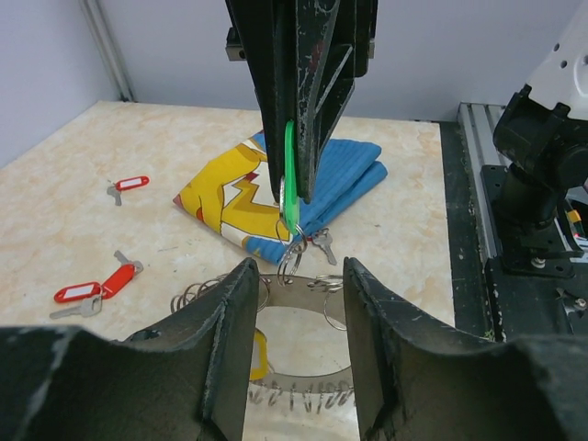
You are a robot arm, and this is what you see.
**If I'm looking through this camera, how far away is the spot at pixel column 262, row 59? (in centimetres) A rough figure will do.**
Approx. 14 cm.

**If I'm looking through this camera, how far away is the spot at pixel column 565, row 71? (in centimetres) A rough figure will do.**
Approx. 31 cm.

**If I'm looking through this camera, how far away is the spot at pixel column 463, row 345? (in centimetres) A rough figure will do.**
Approx. 7 cm.

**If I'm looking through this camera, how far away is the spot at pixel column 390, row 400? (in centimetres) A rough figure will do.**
Approx. 7 cm.

